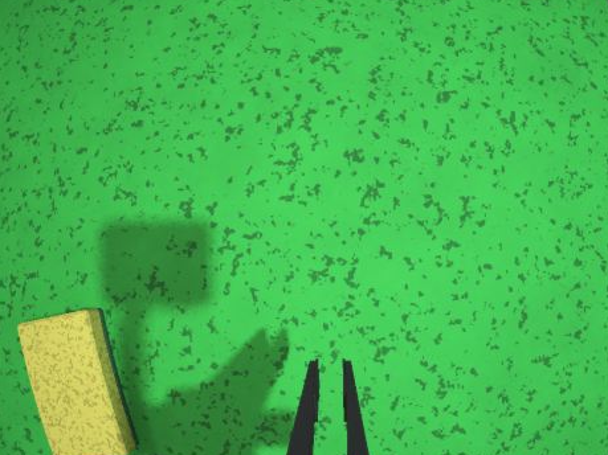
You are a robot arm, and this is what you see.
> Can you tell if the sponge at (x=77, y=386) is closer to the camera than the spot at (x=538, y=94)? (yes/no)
Yes
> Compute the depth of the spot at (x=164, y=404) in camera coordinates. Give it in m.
Somewhere near 0.272 metres.
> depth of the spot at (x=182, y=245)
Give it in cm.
It's roughly 28.5 centimetres from the lens.
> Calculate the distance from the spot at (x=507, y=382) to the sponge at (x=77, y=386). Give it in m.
My estimate is 0.305 metres.
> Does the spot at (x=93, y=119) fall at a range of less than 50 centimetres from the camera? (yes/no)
Yes
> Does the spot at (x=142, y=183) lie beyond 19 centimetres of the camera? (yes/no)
Yes
